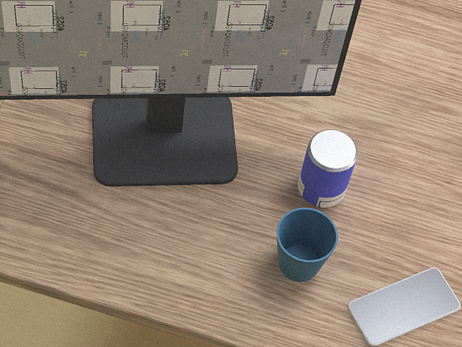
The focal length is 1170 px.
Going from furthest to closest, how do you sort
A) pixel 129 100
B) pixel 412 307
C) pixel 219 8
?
pixel 129 100, pixel 412 307, pixel 219 8

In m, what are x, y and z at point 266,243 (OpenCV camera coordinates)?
(0.052, 0.104, 1.735)

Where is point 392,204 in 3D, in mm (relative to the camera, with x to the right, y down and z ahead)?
(247, 48, 1792)

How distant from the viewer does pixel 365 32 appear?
77.54 inches

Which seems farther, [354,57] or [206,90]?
[354,57]

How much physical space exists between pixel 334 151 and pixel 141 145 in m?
0.30

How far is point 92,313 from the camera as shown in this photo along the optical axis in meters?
2.58

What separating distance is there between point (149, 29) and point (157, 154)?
26.7 centimetres

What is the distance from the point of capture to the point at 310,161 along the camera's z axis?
5.575 ft

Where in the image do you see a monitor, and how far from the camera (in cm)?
[170,71], 166.4 cm

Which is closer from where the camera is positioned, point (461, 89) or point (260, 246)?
point (260, 246)

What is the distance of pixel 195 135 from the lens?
5.954ft

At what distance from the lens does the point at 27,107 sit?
5.990ft

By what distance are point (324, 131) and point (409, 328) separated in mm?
311

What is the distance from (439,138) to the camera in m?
1.87

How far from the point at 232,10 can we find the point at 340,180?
31.5 cm

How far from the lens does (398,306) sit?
5.550 ft

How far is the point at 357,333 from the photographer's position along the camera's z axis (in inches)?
65.80

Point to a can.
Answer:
[327,168]
